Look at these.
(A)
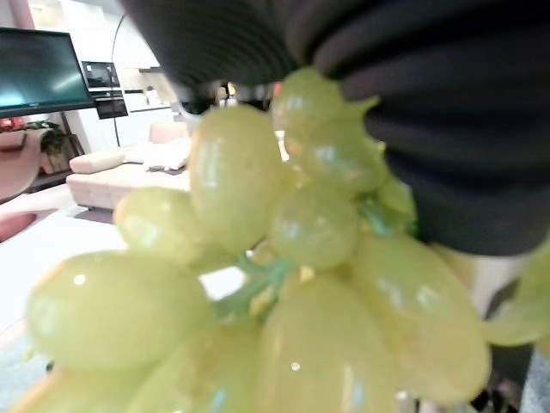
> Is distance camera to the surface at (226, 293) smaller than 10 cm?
Yes.
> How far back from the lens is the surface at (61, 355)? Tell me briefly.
Around 4.6 cm.
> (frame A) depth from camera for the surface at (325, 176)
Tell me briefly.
Somewhere near 6.2 cm.
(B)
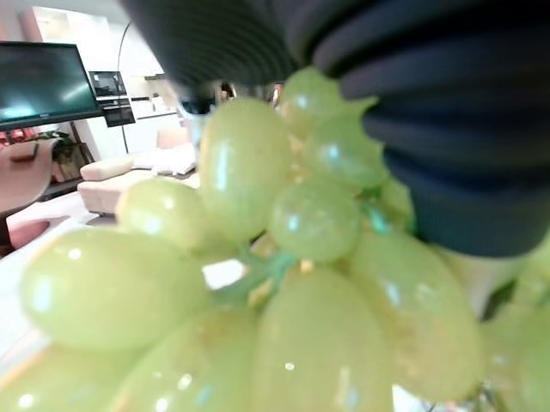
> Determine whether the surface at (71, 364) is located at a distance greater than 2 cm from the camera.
Yes.
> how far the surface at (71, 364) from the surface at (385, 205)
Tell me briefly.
About 7.1 cm, straight-line.
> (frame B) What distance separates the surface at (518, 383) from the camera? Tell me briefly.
Somewhere near 6.5 cm.
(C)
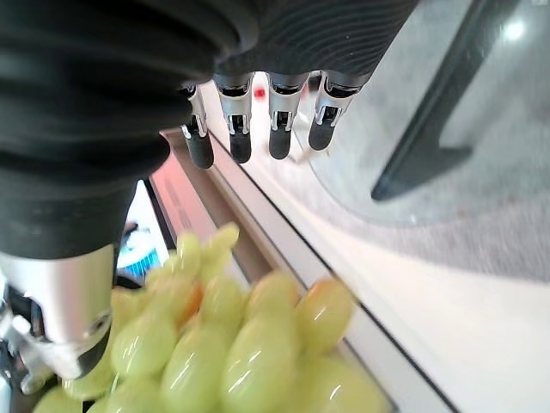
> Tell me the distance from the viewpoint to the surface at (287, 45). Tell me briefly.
7.3 cm or so.
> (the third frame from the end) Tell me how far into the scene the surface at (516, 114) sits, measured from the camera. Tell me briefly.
Looks like 4.0 cm.
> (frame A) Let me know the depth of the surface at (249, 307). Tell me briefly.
6.2 cm.
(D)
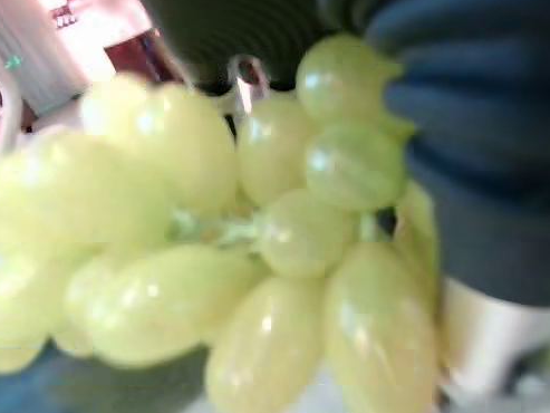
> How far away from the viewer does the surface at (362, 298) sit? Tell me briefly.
Its depth is about 5.5 cm.
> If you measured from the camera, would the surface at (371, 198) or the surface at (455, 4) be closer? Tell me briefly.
Looks like the surface at (455, 4).
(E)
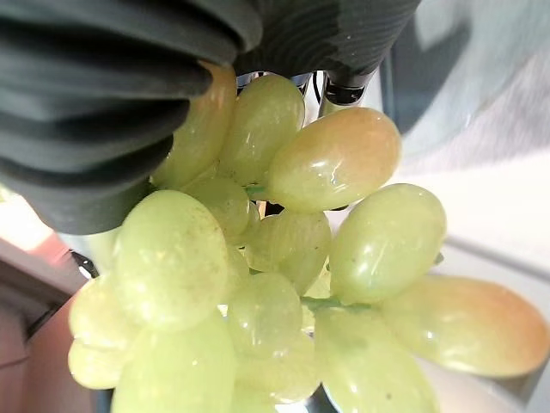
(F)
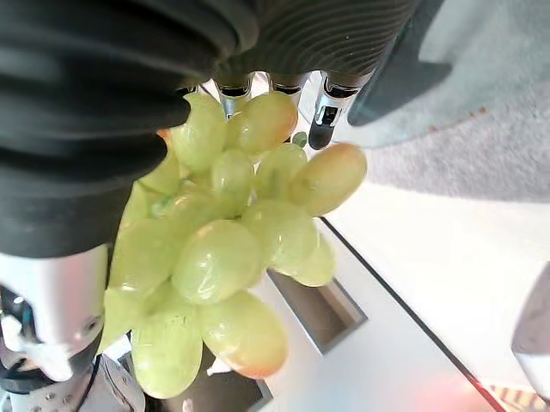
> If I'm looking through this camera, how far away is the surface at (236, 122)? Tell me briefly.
The surface at (236, 122) sits about 10.5 cm away.
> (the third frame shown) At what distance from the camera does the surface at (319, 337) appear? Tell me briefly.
About 12.7 cm.
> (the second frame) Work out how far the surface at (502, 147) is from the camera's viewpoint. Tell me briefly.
Approximately 4.2 cm.
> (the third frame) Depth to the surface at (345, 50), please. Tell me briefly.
The surface at (345, 50) sits about 7.4 cm away.
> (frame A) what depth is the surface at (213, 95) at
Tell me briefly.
It's roughly 6.9 cm from the lens.
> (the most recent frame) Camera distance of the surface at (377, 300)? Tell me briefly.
144.1 cm.
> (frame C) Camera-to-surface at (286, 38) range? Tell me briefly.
About 7.0 cm from the camera.
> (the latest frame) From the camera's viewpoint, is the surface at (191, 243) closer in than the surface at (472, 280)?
Yes.
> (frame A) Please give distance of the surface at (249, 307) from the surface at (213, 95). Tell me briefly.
5.4 cm or so.
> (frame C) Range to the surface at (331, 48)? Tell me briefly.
7.4 cm.
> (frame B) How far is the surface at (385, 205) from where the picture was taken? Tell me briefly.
It's about 6.2 cm away.
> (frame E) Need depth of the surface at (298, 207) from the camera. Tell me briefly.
Close to 6.9 cm.
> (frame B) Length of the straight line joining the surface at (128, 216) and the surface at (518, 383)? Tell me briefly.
Roughly 10.3 cm.
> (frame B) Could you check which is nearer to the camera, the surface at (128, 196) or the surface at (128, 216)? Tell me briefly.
The surface at (128, 216) is closest.
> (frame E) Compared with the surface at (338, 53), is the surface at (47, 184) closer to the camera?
Yes.
